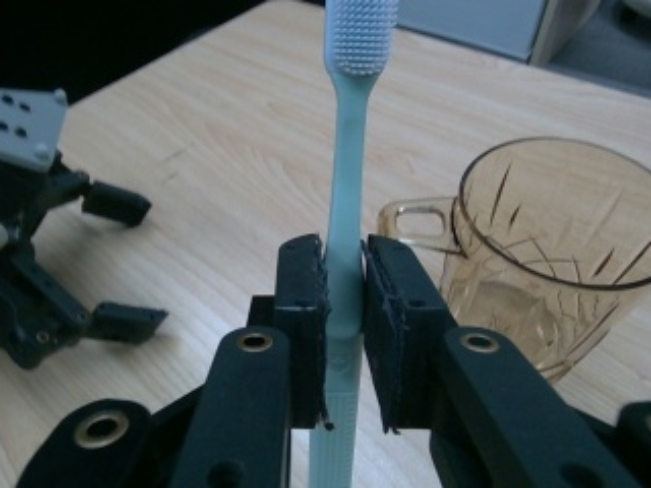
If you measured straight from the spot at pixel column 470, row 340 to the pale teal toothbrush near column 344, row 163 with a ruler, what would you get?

It's about 4.7 centimetres.

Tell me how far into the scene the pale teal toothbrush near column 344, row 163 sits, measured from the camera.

Somewhere near 9.9 centimetres.

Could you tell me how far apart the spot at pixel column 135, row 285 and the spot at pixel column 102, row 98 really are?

Estimated: 25.0 centimetres.

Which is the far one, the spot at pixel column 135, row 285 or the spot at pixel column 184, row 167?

The spot at pixel column 184, row 167, by depth.

